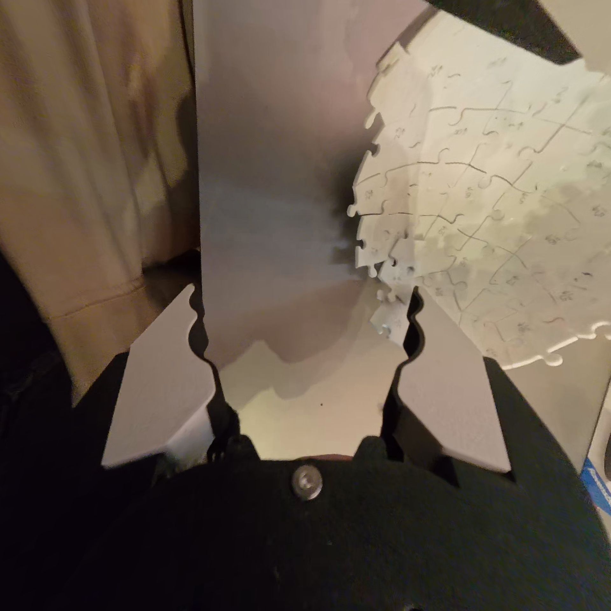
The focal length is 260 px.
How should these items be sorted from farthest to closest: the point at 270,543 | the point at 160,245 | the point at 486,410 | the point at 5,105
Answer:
the point at 160,245
the point at 5,105
the point at 486,410
the point at 270,543

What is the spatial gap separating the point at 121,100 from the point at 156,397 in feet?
0.488

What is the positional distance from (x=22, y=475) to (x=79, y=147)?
14.8 centimetres

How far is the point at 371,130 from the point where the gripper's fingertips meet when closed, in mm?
86

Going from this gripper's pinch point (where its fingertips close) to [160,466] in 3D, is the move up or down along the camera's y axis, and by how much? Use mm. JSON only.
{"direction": "down", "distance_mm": 50}

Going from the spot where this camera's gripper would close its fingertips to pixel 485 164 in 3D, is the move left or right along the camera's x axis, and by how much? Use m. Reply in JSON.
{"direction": "right", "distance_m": 0.091}

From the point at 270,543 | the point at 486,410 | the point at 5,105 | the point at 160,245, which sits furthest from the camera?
the point at 160,245

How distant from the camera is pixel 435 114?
11.7 centimetres

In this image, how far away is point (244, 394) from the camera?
162 millimetres

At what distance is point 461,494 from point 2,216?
0.624 feet

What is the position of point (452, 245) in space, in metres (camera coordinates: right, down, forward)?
(0.088, -0.036, 0.152)

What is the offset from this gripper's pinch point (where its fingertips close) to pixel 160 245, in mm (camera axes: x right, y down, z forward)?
(-102, -27, 28)

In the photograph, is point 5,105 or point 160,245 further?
point 160,245

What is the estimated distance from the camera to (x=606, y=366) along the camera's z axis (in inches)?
9.06

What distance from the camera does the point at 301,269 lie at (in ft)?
0.486

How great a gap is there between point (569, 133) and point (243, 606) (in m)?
0.184

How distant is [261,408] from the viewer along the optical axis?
168mm

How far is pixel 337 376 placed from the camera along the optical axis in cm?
17.4

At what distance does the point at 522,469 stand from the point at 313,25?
180mm

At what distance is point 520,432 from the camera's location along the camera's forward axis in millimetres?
62

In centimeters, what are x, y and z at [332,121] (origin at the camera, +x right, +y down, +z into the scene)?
(1.3, -9.3, 13.0)

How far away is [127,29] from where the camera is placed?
0.395 ft

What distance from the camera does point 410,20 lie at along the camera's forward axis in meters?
0.124

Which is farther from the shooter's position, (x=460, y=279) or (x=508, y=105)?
(x=460, y=279)

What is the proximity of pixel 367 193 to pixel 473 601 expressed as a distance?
138 millimetres

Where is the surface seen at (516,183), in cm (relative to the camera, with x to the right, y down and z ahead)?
(10.6, -6.2, 12.9)
